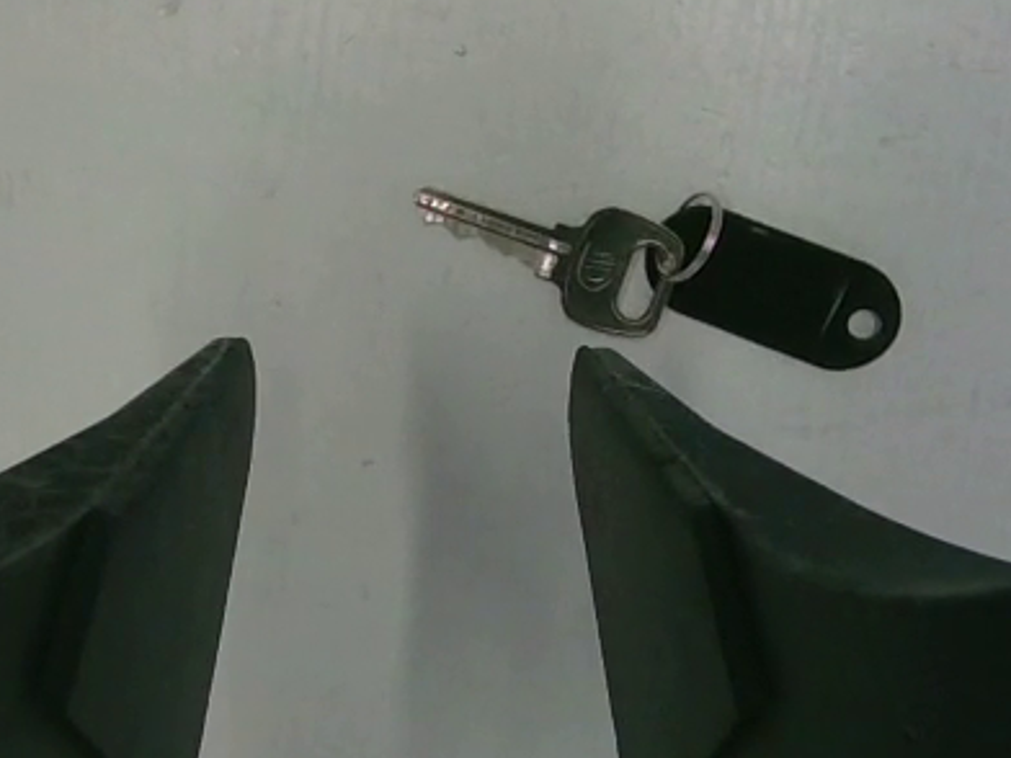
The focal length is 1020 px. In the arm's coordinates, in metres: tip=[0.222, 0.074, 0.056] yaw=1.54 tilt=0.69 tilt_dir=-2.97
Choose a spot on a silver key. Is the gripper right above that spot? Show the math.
Silver key: at (584, 259)
Spot straight below the gripper: (459, 284)
Gap right in the picture ≈ 0.025 m
Gap up in the picture ≈ 0.007 m
Picture right, in the arm's axes = (cos(yaw), sin(yaw)) = (cos(1.54), sin(1.54)) = (0.031, 1.000)
Picture up, in the arm's axes = (-sin(yaw), cos(yaw)) = (-1.000, 0.031)
Move = gap right * picture right + gap up * picture up = 0.025 * (0.031, 1.000) + 0.007 * (-1.000, 0.031) = (-0.006, 0.025) m
New position = tip + move = (0.222, 0.074) + (-0.006, 0.025) = (0.216, 0.099) m
Length of the move = sqrt((-0.006)^2 + 0.025^2) = 0.026 m
Lined up (within 0.02 m)? 0.026 >= 0.02, so no
